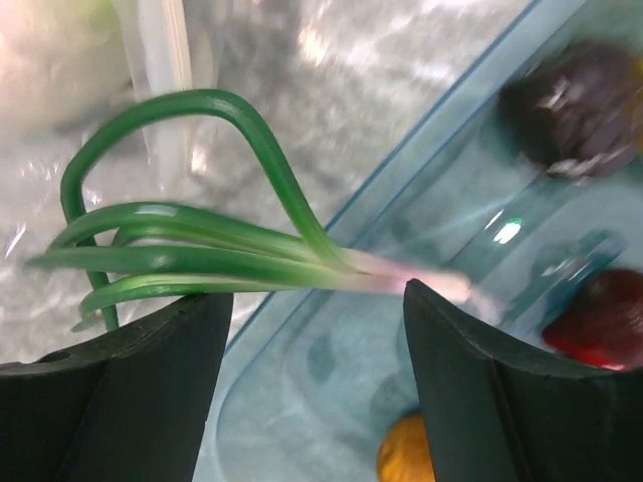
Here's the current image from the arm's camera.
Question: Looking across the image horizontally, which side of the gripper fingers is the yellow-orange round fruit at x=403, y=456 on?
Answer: right

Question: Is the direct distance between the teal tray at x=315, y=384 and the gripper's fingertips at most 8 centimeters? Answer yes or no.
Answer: No.

